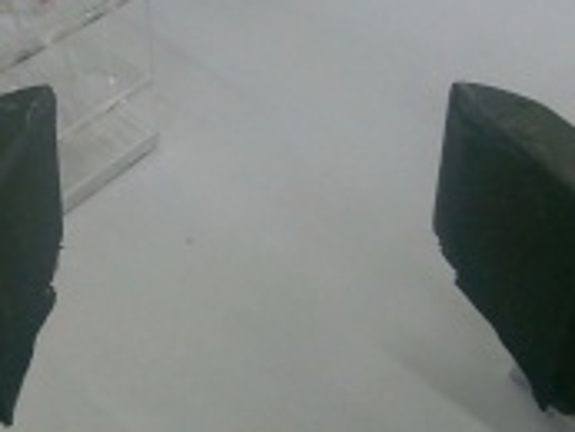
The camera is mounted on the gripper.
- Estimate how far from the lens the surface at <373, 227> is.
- around 247 mm
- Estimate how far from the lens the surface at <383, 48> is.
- around 308 mm
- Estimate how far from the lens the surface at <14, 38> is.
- around 187 mm
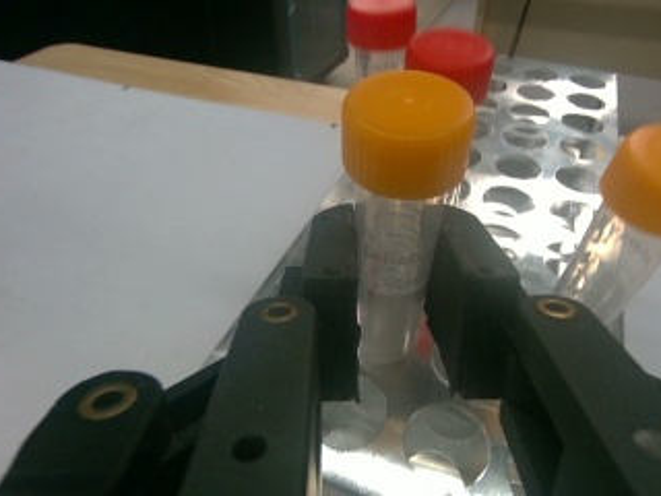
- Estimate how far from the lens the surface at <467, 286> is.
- around 76 mm
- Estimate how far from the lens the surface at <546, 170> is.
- around 171 mm
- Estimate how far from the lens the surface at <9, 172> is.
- around 314 mm
